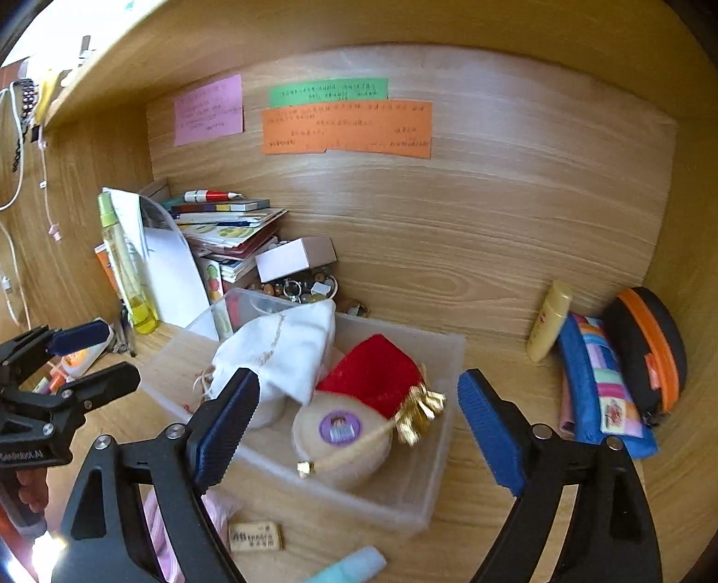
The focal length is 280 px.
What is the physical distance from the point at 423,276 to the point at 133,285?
40.5 cm

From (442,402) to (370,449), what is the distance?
5.7 cm

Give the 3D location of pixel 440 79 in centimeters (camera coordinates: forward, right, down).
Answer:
(22.3, 8.4, -21.7)

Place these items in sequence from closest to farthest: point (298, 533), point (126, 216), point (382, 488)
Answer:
1. point (298, 533)
2. point (382, 488)
3. point (126, 216)

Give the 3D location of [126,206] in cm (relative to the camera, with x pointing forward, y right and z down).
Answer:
(21.9, -24.8, -9.3)

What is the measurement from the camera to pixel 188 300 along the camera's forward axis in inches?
12.63

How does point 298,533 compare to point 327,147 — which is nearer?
point 298,533

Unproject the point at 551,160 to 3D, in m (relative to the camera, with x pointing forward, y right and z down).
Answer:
(0.228, 0.204, -0.141)

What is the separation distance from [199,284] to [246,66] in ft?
0.943

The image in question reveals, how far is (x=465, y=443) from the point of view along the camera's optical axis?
22.3 centimetres

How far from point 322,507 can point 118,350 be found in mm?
355

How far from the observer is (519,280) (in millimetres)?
309

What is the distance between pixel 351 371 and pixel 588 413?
0.216 meters

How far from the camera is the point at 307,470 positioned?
0.141 meters

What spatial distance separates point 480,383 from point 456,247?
0.821 ft

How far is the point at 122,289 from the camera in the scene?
0.971 feet

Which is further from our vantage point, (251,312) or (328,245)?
(328,245)

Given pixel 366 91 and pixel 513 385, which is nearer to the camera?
pixel 366 91

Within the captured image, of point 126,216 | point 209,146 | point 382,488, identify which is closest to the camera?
point 382,488

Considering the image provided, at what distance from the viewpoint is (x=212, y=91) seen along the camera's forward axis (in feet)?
0.938

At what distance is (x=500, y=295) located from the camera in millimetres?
327

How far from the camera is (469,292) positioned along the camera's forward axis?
1.112 feet

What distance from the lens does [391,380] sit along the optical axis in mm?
185
